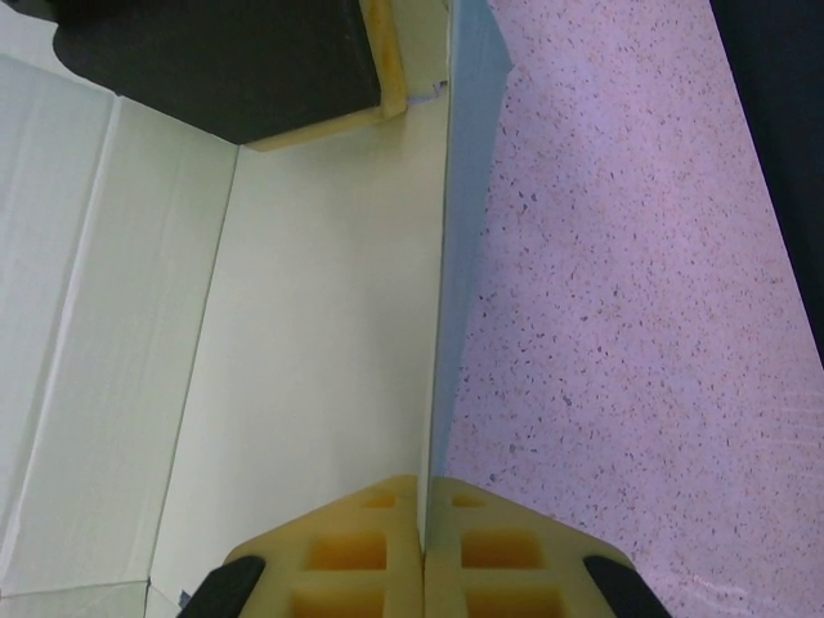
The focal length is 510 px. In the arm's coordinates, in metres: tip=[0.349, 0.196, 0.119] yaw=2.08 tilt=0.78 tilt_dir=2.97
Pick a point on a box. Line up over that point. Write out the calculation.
Box: at (233, 325)
Going straight down, the gripper lands at: (338, 468)
Gap right in the image ≈ -0.020 m
Gap up in the image ≈ 0.039 m
Image right, in the arm's axes = (cos(yaw), sin(yaw)) = (cos(2.08), sin(2.08)) = (-0.487, 0.873)
Image up, in the arm's axes = (-sin(yaw), cos(yaw)) = (-0.873, -0.487)
Move = gap right × image right + gap up × image up = -0.020 × (-0.487, 0.873) + 0.039 × (-0.873, -0.487) = (-0.024, -0.036) m
Target = tip + move = (0.349, 0.196) + (-0.024, -0.036) = (0.325, 0.160) m
Length of the move = √((-0.024)² + (-0.036)²) = 0.043 m
Lined up to begin with (within 0.02 m)? 0.043 ≥ 0.02, so no
